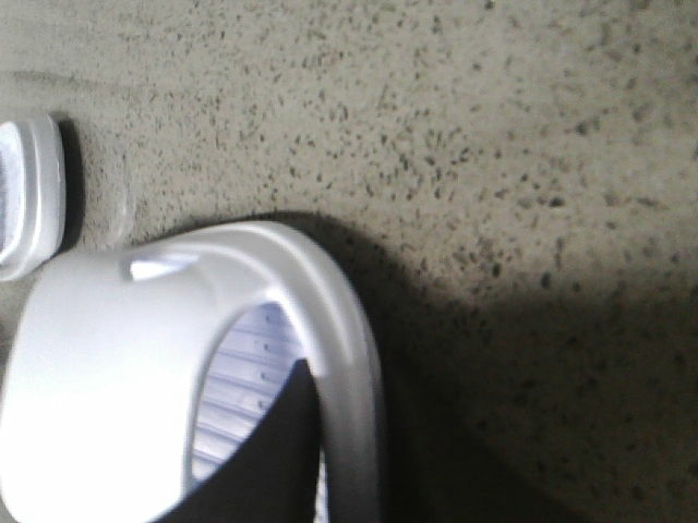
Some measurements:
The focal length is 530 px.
what is distance of the point at (410, 323) to the camera
A: 196 mm
B: 299 mm
C: 128 mm
D: 456 mm
Answer:
C
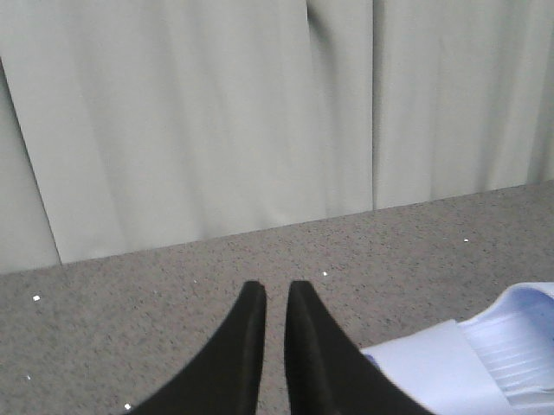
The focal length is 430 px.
what is distance of the point at (110, 162) to the camera
A: 798 mm
B: 508 mm
Answer:
B
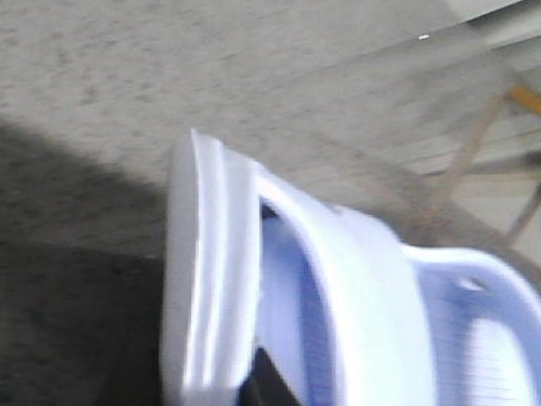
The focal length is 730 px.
what is distance of the point at (409, 156) to the camera
A: 812 mm
B: 537 mm
C: 355 mm
Answer:
B
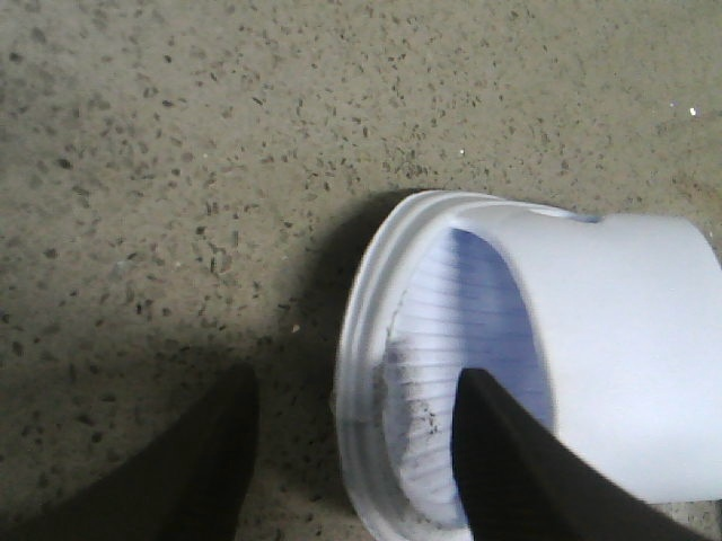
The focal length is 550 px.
what is distance of the point at (463, 271) to the camera
A: 152 mm
B: 95 mm
Answer:
A
